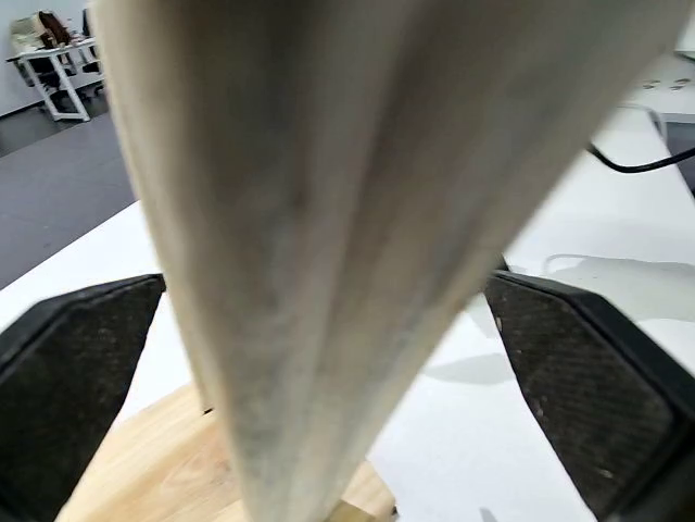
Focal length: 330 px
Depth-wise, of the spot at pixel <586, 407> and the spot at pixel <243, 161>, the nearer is the spot at pixel <243, 161>.
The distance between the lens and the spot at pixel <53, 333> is 65 millimeters.
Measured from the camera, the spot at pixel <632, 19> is 41 millimeters away.
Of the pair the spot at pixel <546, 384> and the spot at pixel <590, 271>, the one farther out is the spot at pixel <590, 271>.
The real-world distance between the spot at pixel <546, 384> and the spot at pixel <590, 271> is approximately 314 millimeters.
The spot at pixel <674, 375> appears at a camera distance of 54 millimeters.
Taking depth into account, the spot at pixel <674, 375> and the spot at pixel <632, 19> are 55 millimeters apart.
